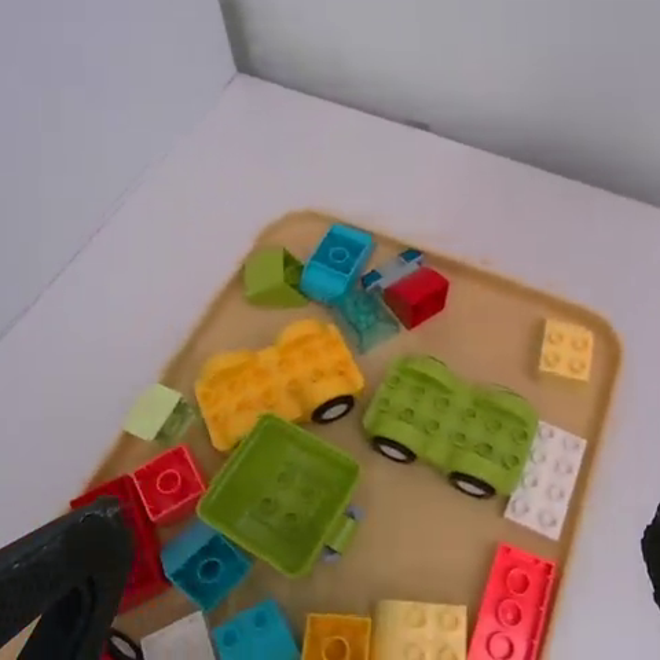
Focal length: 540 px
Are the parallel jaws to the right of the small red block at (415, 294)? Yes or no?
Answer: no
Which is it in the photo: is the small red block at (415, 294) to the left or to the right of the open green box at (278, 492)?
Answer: right
